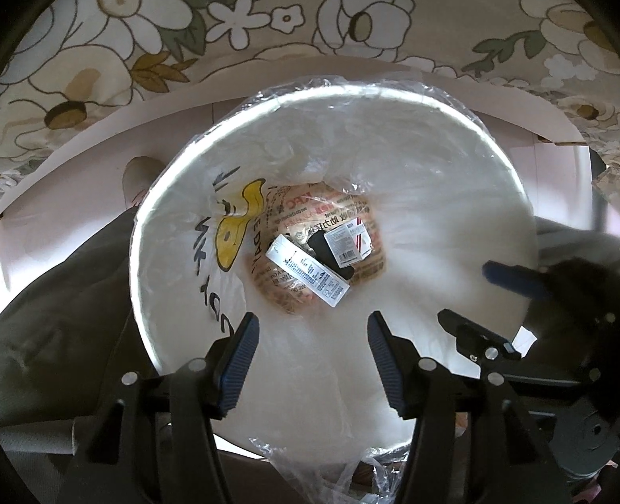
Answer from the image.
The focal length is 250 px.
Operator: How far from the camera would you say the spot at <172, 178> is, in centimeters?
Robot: 8.5cm
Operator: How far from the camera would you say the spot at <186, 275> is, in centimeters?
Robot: 14.7cm
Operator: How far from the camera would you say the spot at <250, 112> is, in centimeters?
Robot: 7.9cm
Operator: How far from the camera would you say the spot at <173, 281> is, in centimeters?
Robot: 12.9cm
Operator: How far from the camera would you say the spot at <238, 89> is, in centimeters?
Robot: 11.0cm
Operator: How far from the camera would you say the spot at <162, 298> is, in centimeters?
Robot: 11.5cm
